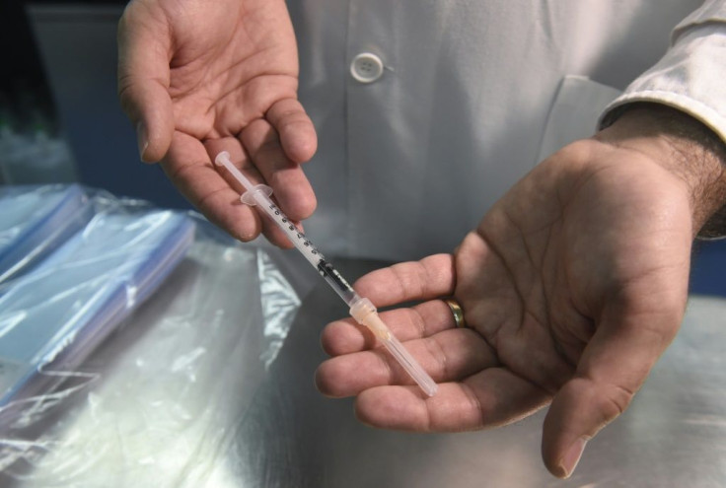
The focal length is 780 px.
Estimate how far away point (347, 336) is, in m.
0.309
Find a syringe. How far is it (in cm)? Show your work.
Pixel: (328, 275)
Endpoints: (220, 153), (435, 391)
Apparent size = sqrt((435 - 220)^2 + (391 - 153)^2) = 321 px
Actual size: about 14.0 cm
Depth = focal length * actual size / apparent size = 780 * 14.0 / 321 = 34.0 cm
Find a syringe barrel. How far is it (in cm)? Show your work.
Pixel: (300, 242)
Endpoints: (252, 188), (354, 301)
Apparent size = sqrt((354 - 252)^2 + (301 - 188)^2) = 152 px
Actual size: about 6.8 cm
Depth = focal length * actual size / apparent size = 780 * 6.8 / 152 = 34.9 cm
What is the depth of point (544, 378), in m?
0.289
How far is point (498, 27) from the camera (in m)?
0.370
